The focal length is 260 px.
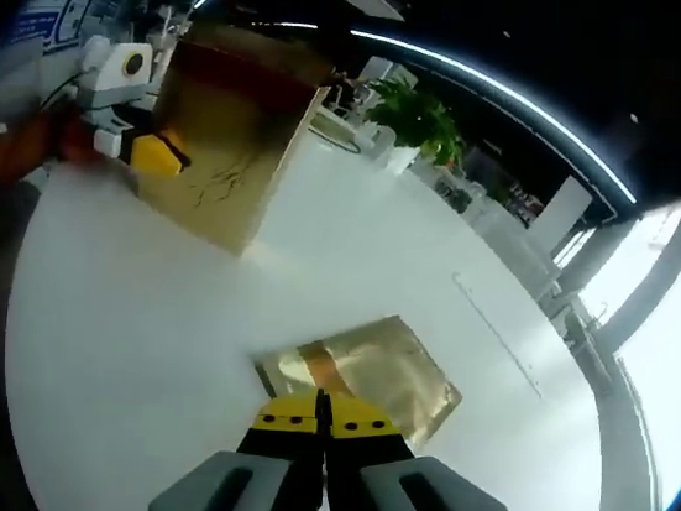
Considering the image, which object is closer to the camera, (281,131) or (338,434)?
(338,434)

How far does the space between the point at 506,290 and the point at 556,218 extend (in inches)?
190.87

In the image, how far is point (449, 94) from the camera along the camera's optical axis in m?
4.706

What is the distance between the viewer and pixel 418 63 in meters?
4.215

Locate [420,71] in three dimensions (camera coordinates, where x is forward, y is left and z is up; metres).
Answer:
(4.521, -1.774, 4.060)

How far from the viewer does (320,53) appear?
123mm

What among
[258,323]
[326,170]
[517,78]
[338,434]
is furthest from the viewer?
[517,78]

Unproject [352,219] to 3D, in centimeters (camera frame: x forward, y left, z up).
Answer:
(39.3, -1.9, 5.4)

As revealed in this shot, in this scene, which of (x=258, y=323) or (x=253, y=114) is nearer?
(x=253, y=114)

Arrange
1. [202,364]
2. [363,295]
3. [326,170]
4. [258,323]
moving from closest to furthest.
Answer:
1. [202,364]
2. [258,323]
3. [363,295]
4. [326,170]

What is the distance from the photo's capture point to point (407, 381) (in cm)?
20.2

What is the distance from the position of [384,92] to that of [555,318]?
7.817ft

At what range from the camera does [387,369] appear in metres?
0.202

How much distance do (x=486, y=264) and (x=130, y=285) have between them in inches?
30.79

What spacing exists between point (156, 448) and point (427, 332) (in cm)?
27.7

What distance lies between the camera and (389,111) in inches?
27.21

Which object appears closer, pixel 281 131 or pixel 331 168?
pixel 281 131

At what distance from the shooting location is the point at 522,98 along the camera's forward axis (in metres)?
2.673

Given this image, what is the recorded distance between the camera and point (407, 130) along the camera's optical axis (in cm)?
72.2

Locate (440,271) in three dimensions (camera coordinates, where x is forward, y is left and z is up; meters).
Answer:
(0.434, -0.175, -0.027)

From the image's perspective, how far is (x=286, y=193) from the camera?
347 mm

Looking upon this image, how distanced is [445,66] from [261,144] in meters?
5.300

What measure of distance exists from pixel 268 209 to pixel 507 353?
0.432 meters
